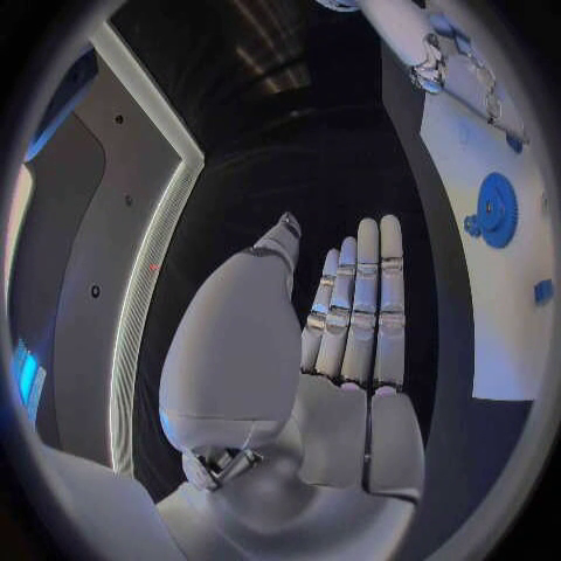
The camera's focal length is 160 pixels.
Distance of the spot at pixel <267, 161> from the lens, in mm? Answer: Approximately 995mm.
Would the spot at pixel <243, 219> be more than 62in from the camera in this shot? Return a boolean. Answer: False
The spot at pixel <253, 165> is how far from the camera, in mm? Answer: The depth is 1045mm.
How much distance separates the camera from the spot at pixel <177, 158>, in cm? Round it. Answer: 120cm, roughly.
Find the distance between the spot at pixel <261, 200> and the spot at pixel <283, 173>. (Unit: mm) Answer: Around 198mm, point to point.
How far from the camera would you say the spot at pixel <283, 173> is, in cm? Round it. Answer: Approximately 89cm.
